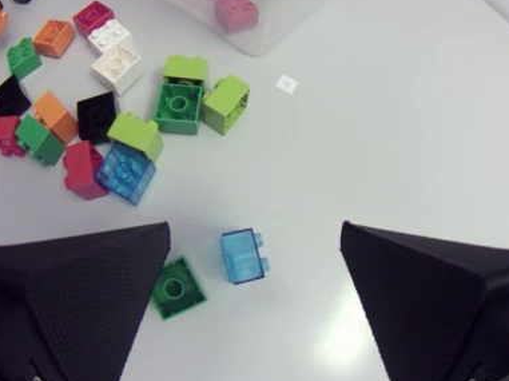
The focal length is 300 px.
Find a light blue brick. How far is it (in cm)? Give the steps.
Pixel: (242, 254)
Edge pixels: (222, 260), (260, 253)
Span in pixels = sqrt((260 - 222)**2 + (260 - 253)**2) = 39 px
Actual span ~ 2.3 cm
Distance = focal length * actual span / span in pixels = 300 * 2.3 / 39 = 17.7 cm
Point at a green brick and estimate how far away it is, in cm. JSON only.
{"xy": [178, 288], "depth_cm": 17.3}
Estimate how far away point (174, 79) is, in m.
0.22
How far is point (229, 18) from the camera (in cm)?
24.7
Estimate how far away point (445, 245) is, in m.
0.06
